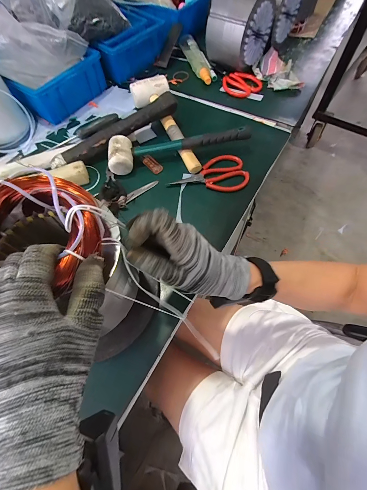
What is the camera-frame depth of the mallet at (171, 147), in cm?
46.6
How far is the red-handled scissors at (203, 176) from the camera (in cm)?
45.5
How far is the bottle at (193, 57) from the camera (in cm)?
62.1
